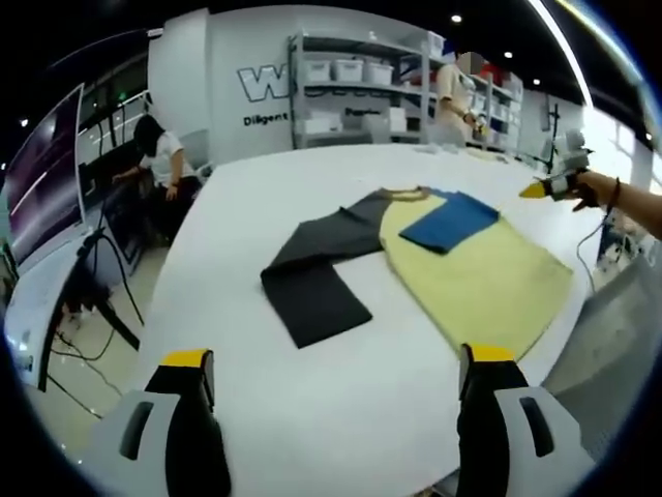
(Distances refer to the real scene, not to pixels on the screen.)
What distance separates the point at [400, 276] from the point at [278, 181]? 48.3 cm.
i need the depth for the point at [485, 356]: 7.4 cm.
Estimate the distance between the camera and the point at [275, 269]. 27.9 cm.
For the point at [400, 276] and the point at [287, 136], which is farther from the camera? The point at [287, 136].
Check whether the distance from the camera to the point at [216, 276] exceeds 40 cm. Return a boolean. False
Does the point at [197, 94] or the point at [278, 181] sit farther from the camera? The point at [197, 94].
